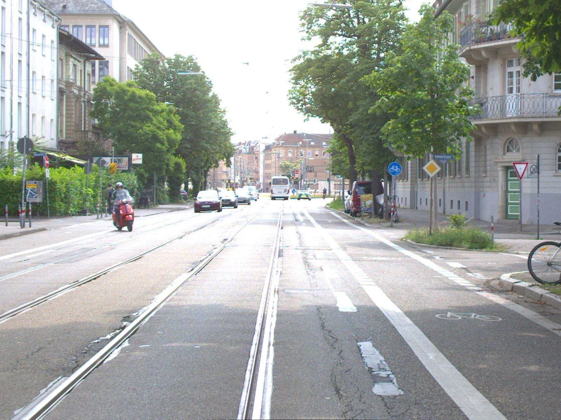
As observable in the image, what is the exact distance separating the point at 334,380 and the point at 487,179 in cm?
4695

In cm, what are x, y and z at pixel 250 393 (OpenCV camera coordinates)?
(-22, 135, 893)

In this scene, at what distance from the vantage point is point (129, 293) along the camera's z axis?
17.2m

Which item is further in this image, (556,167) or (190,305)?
(556,167)

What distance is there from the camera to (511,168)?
5214 cm

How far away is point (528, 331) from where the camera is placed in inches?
529

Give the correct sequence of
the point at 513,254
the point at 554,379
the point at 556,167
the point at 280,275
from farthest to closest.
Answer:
the point at 556,167 → the point at 513,254 → the point at 280,275 → the point at 554,379

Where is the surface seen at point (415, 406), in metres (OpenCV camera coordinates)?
(0.94, 1.37, 8.42)

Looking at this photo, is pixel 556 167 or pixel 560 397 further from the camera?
pixel 556 167

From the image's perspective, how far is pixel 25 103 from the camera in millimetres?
75585

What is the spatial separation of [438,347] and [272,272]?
10000 millimetres

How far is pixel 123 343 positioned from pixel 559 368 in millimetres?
4120

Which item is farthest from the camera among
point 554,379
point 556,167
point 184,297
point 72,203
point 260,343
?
point 72,203

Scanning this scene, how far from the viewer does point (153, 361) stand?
10.5m

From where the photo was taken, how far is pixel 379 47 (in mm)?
61326

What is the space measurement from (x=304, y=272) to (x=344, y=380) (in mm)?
12007

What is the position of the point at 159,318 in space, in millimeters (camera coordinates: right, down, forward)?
(-1414, 1258, 14040)

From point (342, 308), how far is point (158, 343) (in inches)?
161

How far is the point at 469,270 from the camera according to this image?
78.9ft

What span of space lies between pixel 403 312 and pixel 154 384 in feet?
20.0

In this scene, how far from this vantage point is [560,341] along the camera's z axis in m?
12.5

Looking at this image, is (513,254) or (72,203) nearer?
(513,254)

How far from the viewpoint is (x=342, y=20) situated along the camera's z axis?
199 feet
